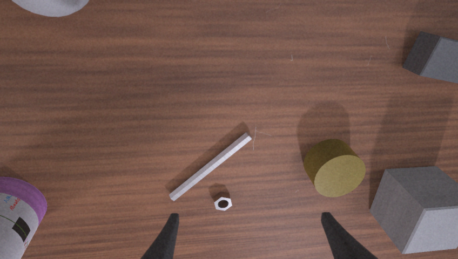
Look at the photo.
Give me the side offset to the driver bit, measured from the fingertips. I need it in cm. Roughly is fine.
Roughly 2 cm left for the driver bit.

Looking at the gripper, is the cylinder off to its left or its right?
Right, that's it.

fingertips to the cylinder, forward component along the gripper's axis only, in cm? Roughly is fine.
I'd say 7 cm.

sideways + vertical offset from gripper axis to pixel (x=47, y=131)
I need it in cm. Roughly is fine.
Translate 12 cm left and 1 cm up.

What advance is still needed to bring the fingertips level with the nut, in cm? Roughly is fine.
9 cm or so.

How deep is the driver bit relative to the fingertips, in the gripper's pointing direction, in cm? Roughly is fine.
8 cm ahead.

